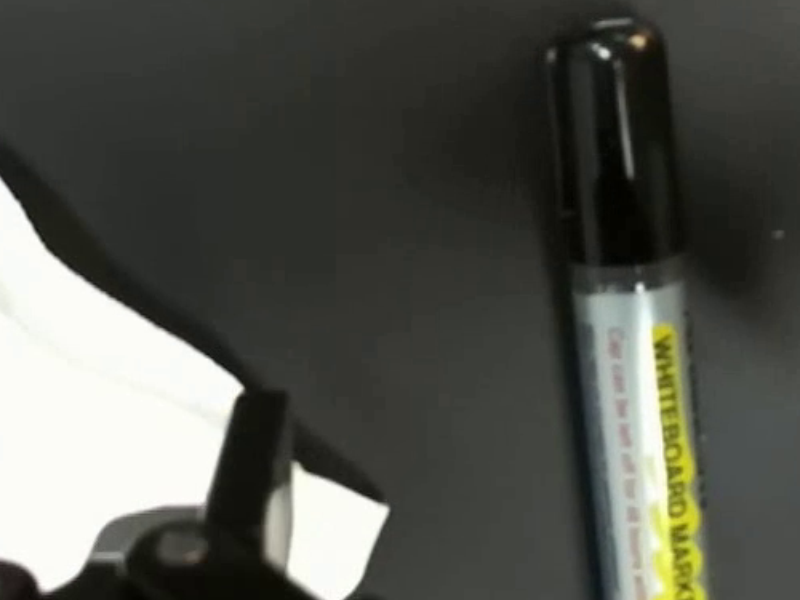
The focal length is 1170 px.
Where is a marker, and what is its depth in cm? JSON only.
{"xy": [612, 84], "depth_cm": 17.7}
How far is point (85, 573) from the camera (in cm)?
12.0
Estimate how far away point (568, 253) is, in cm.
19.0
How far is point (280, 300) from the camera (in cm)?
19.4
